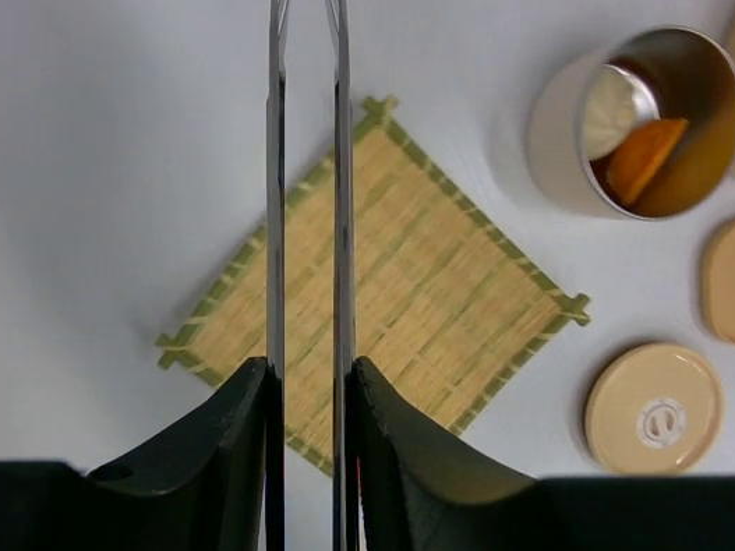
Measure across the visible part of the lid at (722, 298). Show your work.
Physical size ≈ 8.8 cm
Edge pixels: (722, 228), (722, 338)
Apparent size = 338 - 228 = 110 px
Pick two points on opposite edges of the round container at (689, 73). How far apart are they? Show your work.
Physical size ≈ 11.3 cm
Edge pixels: (631, 216), (638, 35)
Apparent size = √((638 - 631)² + (216 - 35)²) = 181 px
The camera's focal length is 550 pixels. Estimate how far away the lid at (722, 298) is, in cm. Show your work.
Depth = focal length · physical size / apparent size = 550 · 8.8 / 110 = 44.0 cm
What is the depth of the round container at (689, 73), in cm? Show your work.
Depth = focal length · physical size / apparent size = 550 · 11.3 / 181 = 34.3 cm
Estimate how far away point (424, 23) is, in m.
0.361
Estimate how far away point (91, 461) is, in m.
0.373
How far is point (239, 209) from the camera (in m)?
0.361
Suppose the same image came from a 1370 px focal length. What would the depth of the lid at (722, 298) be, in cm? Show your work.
Depth = focal length · physical size / apparent size = 1370 · 8.8 / 110 = 109.6 cm
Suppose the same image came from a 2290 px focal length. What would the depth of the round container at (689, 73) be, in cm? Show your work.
Depth = focal length · physical size / apparent size = 2290 · 11.3 / 181 = 143.0 cm
